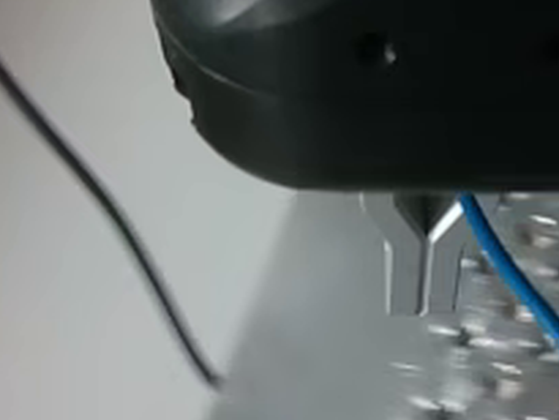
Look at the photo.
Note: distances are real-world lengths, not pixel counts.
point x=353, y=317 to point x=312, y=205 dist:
4.0 cm
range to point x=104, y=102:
30.0 cm
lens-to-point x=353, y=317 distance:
21.3 cm
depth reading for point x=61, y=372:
24.5 cm
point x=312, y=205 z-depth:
23.8 cm
